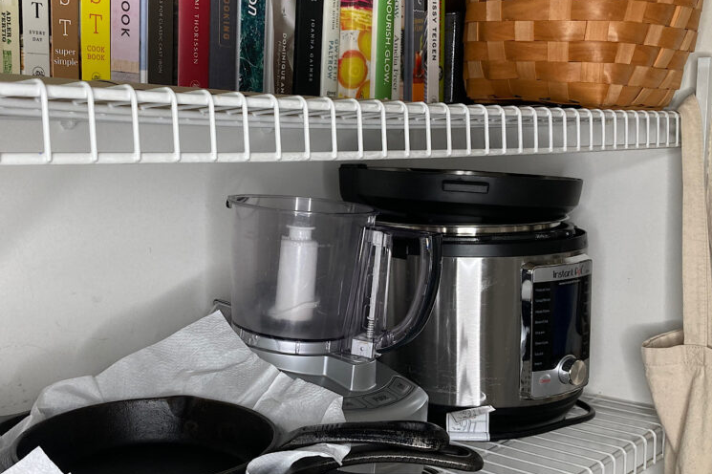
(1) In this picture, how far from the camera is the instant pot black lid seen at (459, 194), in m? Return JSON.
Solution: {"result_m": 1.382}
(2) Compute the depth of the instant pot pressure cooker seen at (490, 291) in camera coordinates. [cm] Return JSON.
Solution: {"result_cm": 140.1}
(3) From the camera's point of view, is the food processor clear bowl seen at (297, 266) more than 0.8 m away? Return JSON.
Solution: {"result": true}
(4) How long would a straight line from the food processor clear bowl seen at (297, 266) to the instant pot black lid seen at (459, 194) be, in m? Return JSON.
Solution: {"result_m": 0.207}
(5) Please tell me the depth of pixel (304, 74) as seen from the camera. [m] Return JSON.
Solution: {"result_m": 1.327}
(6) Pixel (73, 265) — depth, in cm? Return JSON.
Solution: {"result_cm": 136.7}
